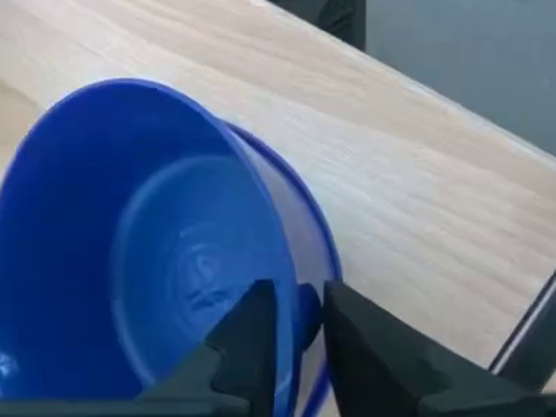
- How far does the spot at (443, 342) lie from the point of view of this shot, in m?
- 0.167 metres
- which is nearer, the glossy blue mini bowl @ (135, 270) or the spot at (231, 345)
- the spot at (231, 345)
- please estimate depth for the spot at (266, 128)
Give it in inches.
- 7.4 inches
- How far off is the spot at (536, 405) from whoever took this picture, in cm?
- 3.8 centimetres
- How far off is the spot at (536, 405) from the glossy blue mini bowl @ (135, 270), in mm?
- 131 millimetres
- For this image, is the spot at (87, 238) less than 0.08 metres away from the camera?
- nope
